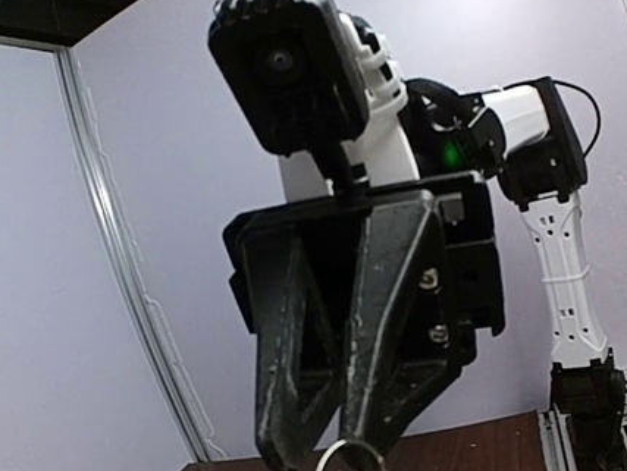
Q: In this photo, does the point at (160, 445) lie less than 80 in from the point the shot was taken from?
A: Yes
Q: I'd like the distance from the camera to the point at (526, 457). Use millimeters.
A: 583 mm
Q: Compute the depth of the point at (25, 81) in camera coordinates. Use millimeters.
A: 869 mm
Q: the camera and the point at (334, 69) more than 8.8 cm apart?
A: Yes
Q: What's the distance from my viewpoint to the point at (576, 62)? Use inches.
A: 25.4 in
